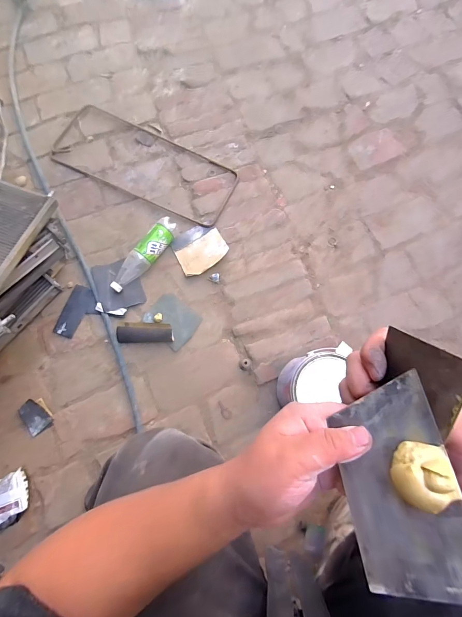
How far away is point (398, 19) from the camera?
106.7cm

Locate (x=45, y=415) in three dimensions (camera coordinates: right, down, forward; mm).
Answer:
(-445, 256, 745)

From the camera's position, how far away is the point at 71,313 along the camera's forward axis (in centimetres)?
81.3

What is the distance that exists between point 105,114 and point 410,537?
118.5 cm

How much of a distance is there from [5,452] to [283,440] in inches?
31.51

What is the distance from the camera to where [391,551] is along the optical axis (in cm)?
21.3

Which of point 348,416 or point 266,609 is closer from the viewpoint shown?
point 348,416

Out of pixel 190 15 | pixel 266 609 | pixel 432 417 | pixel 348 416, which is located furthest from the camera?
pixel 190 15

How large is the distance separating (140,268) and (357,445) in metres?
0.711

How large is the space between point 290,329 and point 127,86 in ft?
3.051

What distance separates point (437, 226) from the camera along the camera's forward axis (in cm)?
87.3

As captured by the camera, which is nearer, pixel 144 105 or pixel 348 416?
pixel 348 416

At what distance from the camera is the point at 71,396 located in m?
0.763

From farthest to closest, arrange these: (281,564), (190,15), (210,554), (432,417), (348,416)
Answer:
(190,15) > (281,564) > (210,554) > (348,416) > (432,417)

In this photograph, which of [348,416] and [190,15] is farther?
[190,15]

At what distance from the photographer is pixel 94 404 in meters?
0.756

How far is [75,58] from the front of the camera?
3.375 ft

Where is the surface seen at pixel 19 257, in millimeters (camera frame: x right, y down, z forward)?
(-425, -102, 621)

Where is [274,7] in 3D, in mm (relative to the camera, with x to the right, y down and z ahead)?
(153, -1067, 1099)

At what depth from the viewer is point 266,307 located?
2.660 ft

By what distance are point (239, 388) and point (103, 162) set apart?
767mm

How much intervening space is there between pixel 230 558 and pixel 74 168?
3.297ft

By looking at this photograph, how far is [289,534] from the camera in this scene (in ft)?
2.296
